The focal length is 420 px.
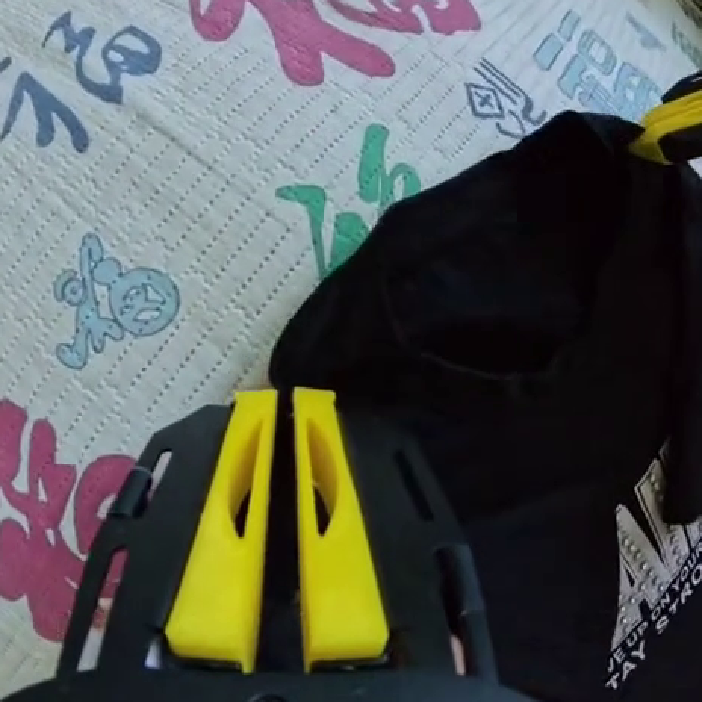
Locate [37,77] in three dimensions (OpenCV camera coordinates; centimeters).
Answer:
(-19.1, -18.3, 19.1)

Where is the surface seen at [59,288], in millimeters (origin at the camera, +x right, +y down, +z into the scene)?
(-151, -36, 188)

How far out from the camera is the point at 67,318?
188mm

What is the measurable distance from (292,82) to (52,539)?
11.62 inches

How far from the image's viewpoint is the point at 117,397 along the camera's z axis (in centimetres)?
19.1

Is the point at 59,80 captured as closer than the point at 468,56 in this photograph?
Yes

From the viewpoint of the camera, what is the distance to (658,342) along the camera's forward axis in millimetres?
251

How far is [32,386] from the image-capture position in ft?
0.592

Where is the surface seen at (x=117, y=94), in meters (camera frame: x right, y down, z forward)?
(-0.131, -0.157, 0.202)

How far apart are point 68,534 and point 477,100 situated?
1.181 ft

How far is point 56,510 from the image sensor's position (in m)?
0.177

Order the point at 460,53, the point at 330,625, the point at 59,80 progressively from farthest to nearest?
the point at 460,53
the point at 59,80
the point at 330,625

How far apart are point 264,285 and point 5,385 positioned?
0.152 m

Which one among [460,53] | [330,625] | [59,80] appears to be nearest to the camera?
[330,625]

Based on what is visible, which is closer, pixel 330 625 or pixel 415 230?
pixel 330 625

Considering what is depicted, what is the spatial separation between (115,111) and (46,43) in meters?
0.096

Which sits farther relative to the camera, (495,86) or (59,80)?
(495,86)

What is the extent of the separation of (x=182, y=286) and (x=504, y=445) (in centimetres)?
19.0

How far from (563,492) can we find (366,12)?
0.336 m

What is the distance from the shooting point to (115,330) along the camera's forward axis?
193mm

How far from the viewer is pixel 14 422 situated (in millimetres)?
176

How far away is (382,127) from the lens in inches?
9.19

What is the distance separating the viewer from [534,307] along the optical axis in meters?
0.232
